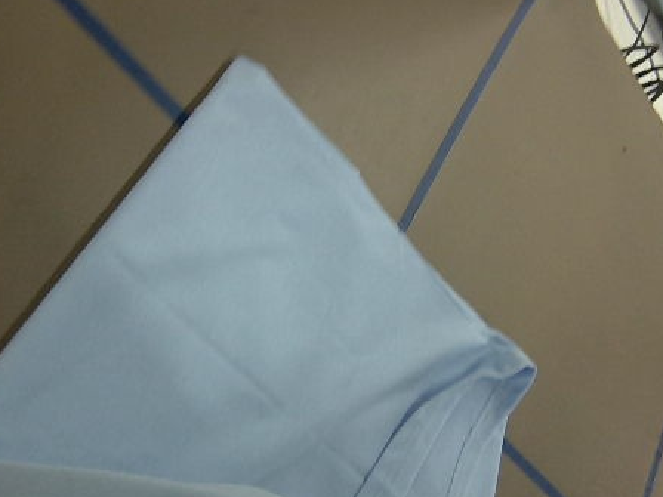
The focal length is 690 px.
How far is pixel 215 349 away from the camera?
15.57 inches

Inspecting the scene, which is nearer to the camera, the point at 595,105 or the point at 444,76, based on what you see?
the point at 444,76

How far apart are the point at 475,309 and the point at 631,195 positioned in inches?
10.34

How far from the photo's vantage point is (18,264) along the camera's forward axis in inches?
13.09

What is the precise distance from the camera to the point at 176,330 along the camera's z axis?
0.38 meters

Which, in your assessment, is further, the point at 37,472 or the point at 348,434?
the point at 348,434

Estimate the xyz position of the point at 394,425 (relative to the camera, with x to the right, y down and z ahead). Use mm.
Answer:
(43, 122, 476)

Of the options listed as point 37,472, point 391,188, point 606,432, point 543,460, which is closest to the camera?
point 37,472

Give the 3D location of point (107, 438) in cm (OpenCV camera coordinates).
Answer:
(-11.6, 9.8, 35.3)

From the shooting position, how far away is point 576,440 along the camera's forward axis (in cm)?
60.6

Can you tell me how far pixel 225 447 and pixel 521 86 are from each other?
15.32 inches

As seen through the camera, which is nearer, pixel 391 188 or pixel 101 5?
pixel 101 5

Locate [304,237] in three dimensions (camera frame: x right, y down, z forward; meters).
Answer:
(-0.018, -0.007, 0.439)

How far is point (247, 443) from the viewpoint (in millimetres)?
405

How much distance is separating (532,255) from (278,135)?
263 millimetres

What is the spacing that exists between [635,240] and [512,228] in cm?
19.3

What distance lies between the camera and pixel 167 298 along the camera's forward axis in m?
0.38

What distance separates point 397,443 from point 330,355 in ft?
0.28

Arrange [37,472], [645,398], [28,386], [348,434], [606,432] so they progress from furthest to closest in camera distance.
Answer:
1. [645,398]
2. [606,432]
3. [348,434]
4. [28,386]
5. [37,472]

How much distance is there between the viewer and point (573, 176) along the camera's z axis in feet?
2.07

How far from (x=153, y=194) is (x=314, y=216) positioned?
0.11 meters

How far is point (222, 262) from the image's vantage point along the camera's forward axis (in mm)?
402

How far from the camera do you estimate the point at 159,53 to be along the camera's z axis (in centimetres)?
38.6
